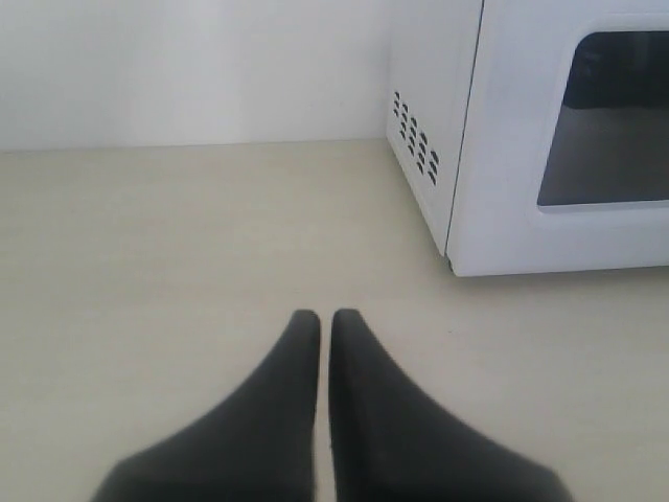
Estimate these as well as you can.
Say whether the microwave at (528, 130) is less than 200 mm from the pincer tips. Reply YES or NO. NO
